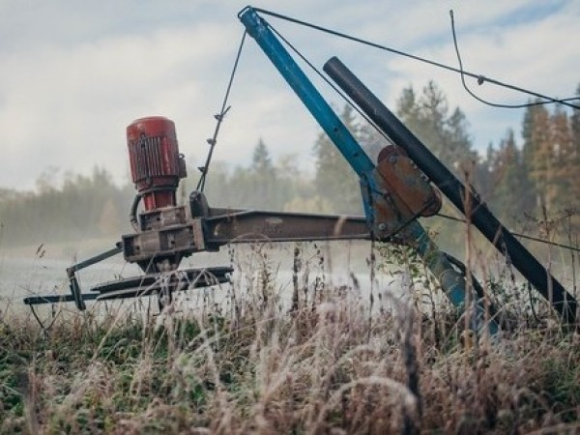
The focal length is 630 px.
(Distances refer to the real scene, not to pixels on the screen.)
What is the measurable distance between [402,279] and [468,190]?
6.31 feet

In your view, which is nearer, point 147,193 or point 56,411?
point 56,411

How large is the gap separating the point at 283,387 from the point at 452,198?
224cm

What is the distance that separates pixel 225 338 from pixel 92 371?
55.3 inches

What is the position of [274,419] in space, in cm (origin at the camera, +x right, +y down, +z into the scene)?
(-7, 91, 284)

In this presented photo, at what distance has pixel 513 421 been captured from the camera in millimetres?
2662

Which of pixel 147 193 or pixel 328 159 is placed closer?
pixel 147 193

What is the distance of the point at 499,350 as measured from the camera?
373 cm

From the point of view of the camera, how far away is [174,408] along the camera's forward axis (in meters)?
2.87

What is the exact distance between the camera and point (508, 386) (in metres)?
3.04

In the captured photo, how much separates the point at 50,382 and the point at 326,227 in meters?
2.28

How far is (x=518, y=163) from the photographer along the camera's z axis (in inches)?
1682

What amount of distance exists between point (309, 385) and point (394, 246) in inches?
65.6

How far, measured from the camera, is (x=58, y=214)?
63.8 m

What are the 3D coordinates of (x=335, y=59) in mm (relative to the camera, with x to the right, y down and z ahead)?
(372, -1282, 5074)

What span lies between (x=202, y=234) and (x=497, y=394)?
2752 millimetres

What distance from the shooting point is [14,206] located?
60219mm

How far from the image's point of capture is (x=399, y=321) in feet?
7.64

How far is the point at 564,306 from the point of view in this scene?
171 inches

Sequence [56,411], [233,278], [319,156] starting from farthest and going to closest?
[319,156]
[233,278]
[56,411]

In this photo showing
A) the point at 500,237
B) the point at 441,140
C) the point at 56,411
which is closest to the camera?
the point at 56,411

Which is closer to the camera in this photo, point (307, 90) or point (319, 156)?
point (307, 90)

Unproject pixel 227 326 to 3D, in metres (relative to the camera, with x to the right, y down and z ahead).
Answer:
(-0.49, 0.85, 4.92)
